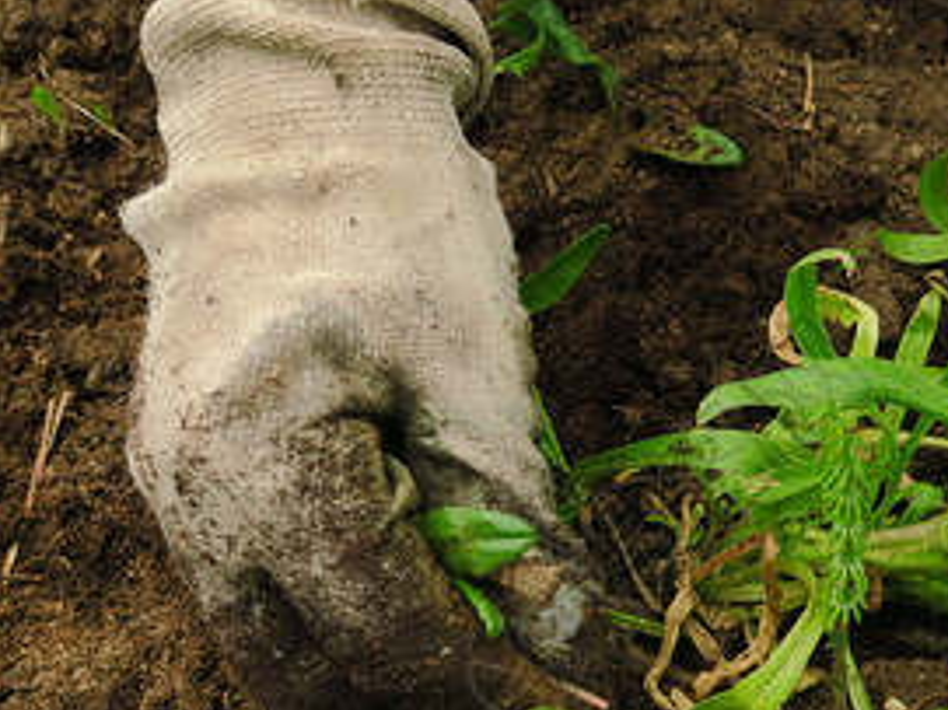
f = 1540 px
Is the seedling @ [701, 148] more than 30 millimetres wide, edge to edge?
No.
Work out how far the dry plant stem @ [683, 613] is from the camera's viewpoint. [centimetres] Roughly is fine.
38 centimetres.
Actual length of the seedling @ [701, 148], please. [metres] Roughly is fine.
0.03 metres.
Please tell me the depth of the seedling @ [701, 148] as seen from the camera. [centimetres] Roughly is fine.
46 centimetres.
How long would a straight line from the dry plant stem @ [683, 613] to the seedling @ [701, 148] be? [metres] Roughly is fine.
0.16 metres.
